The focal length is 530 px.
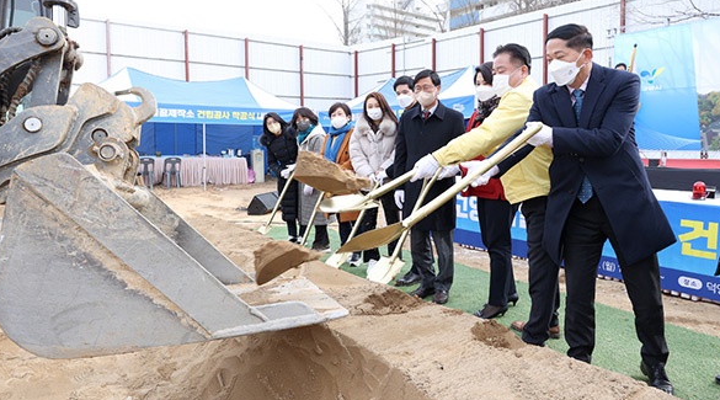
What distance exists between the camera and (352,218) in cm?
498

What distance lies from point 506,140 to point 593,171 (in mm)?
530

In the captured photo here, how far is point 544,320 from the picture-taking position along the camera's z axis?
2540 millimetres

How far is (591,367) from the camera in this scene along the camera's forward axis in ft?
5.82

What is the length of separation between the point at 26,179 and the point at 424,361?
4.47 ft

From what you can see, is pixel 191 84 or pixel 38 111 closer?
pixel 38 111

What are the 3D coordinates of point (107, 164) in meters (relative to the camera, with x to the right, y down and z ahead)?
(-0.95, -0.13, 2.00)

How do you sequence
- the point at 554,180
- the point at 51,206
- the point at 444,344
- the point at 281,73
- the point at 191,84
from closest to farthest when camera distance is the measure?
1. the point at 51,206
2. the point at 444,344
3. the point at 554,180
4. the point at 191,84
5. the point at 281,73

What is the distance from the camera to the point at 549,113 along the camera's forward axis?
7.95 ft

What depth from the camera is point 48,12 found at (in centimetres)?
340

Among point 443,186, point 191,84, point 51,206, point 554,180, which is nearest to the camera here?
point 51,206

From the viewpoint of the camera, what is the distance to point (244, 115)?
12010mm

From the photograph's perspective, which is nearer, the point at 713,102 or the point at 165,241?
the point at 165,241

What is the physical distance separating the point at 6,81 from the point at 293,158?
3.71 metres

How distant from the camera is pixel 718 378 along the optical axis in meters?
2.52

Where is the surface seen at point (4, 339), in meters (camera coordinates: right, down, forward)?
(-2.02, 0.79, 3.02)

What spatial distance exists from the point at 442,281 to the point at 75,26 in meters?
2.76

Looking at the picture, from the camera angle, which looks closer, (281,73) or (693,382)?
(693,382)

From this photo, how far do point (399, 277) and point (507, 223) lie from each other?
1531mm

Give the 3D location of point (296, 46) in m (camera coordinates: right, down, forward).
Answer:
(-2.36, -5.68, 19.57)

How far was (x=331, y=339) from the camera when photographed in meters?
2.10

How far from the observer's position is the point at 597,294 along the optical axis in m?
4.13

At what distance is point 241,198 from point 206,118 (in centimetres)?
195
